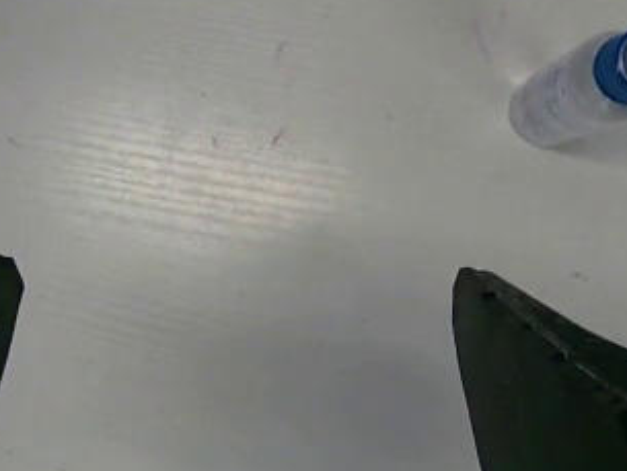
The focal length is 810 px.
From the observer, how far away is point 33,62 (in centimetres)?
35.1

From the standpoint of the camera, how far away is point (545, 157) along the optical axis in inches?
14.01

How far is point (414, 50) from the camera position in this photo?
35.5 centimetres

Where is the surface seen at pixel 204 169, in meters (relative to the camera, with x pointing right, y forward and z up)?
(-0.048, 0.352, 0.029)

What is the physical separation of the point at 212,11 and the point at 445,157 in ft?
0.397

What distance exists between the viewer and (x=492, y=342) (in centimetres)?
12.8

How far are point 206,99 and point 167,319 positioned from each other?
0.098m

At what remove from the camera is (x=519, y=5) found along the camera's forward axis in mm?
356

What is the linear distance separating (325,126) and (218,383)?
0.121 m

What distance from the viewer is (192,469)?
1.153ft

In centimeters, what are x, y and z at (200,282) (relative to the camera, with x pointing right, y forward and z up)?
(-5.0, 35.2, -2.0)

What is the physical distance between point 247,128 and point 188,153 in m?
0.028

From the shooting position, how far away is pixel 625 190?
1.169 ft

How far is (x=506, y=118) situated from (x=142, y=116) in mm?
160

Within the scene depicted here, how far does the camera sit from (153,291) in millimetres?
351

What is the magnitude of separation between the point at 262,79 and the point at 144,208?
77 mm

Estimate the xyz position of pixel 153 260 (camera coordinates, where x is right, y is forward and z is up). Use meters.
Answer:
(-0.071, 0.352, -0.011)

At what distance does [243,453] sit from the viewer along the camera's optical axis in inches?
13.86
